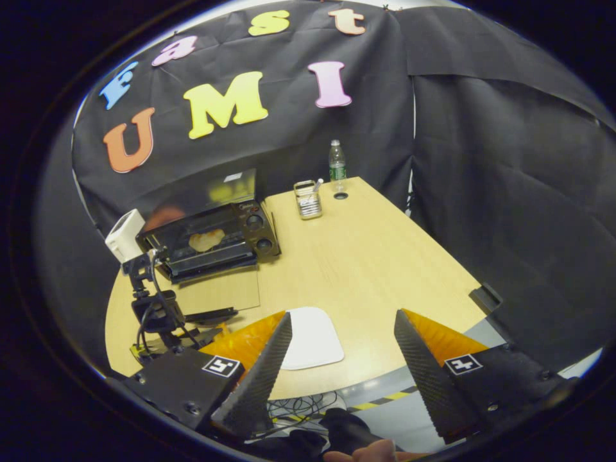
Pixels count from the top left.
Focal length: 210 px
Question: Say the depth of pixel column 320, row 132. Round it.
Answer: Roughly 85 cm from the viewpoint.

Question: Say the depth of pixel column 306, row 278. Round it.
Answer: Roughly 47 cm from the viewpoint.

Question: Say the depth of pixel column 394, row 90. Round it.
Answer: Roughly 75 cm from the viewpoint.

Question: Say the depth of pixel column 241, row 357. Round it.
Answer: Roughly 8 cm from the viewpoint.

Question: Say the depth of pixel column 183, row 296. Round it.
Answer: Roughly 47 cm from the viewpoint.

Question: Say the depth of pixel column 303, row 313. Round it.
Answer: Roughly 39 cm from the viewpoint.

